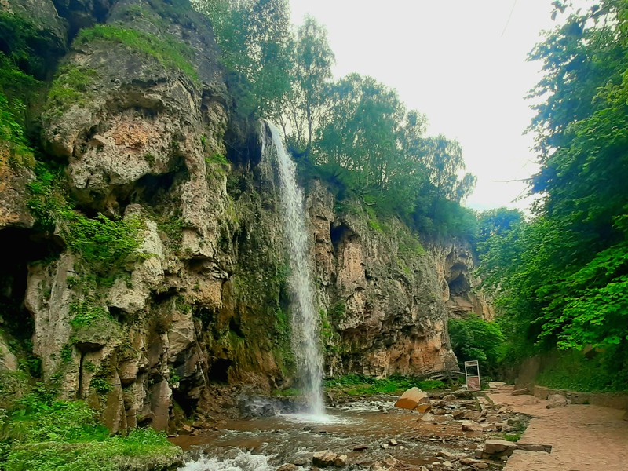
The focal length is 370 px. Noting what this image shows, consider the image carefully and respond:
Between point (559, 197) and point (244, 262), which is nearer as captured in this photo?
point (559, 197)

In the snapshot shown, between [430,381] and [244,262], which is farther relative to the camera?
[430,381]

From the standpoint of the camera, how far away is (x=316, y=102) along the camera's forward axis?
2892 centimetres

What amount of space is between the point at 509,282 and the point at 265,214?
42.6 feet

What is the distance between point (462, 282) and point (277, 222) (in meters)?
32.3

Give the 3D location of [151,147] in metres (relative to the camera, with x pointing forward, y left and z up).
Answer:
(12.45, 5.43, 2.93)

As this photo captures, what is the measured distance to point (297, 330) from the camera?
2036 centimetres

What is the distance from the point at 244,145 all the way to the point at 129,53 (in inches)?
305

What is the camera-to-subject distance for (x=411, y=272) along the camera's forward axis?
33.6m

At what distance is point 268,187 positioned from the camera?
21.8 m

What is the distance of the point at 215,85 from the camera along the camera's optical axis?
1798 cm

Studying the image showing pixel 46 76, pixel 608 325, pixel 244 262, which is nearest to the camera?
pixel 608 325

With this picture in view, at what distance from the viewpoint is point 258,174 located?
21.2m

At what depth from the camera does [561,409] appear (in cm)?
1177

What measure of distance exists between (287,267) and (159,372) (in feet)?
37.0

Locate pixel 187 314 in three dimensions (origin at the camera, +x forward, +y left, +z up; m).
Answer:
(12.61, 4.30, -2.68)

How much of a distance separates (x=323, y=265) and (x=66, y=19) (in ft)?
62.7

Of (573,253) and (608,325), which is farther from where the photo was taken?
(573,253)

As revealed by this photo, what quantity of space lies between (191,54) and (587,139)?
16030mm

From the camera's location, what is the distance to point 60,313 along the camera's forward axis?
8039 mm

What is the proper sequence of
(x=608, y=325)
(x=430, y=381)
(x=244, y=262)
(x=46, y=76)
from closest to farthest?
1. (x=608, y=325)
2. (x=46, y=76)
3. (x=244, y=262)
4. (x=430, y=381)

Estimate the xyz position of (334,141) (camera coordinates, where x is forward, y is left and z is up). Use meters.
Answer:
(29.25, -1.57, 7.38)

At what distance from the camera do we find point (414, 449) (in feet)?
32.0
